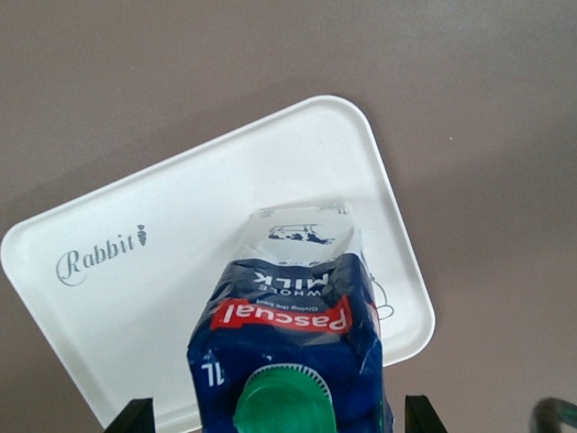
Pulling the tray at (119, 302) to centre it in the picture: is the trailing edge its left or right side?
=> Left
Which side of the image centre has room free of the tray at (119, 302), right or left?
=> Right
